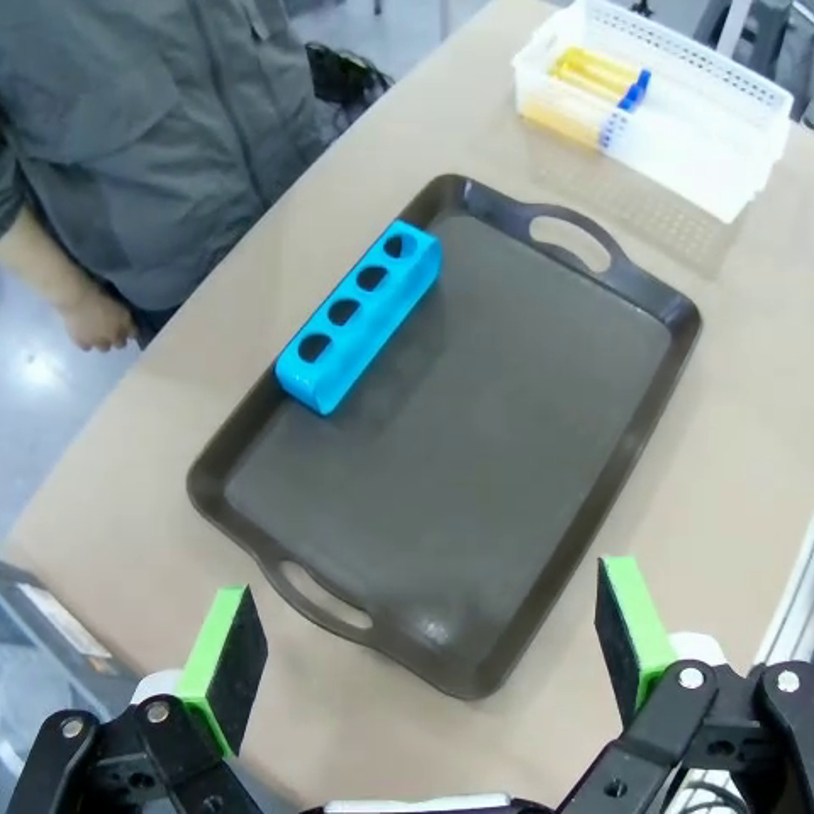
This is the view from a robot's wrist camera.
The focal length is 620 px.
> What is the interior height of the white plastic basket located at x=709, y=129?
0.073 metres
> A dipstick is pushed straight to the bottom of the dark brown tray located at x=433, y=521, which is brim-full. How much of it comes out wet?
0.024 metres
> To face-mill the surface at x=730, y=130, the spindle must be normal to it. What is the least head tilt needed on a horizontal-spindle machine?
78°
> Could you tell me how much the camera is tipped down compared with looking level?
68°
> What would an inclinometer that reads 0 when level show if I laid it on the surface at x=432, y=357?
1°
